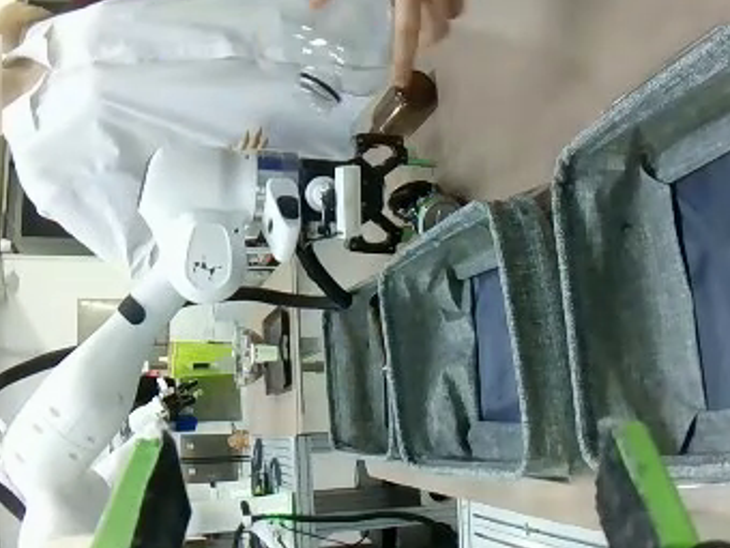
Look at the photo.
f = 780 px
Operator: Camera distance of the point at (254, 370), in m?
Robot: 3.009 meters
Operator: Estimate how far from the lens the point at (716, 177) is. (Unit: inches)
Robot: 18.2 inches
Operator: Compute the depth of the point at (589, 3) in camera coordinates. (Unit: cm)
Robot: 61.1 centimeters
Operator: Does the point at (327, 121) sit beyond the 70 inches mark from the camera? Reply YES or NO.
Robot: NO
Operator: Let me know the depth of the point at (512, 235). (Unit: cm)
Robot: 57.6 centimeters
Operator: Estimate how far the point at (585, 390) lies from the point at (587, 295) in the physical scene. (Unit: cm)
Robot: 6.6 centimeters
